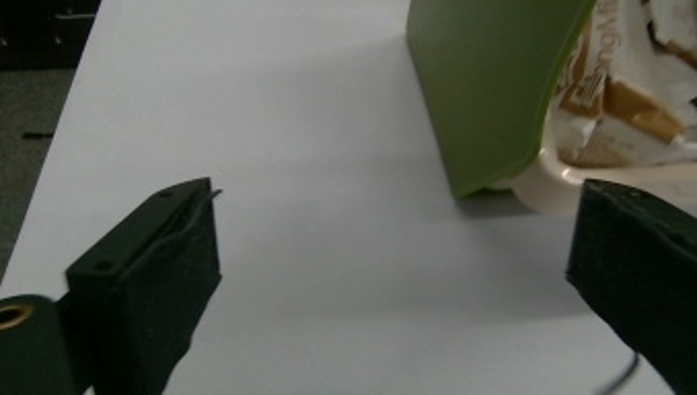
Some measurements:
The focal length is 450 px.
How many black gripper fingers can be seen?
There are two black gripper fingers.
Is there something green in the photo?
Yes, there is.
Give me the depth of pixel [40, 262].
17.3 cm
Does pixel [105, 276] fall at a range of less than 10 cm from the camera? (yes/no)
yes
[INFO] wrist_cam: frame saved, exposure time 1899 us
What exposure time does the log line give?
The log line gives an exposure time of 1899 us.
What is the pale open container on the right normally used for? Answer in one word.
Storage
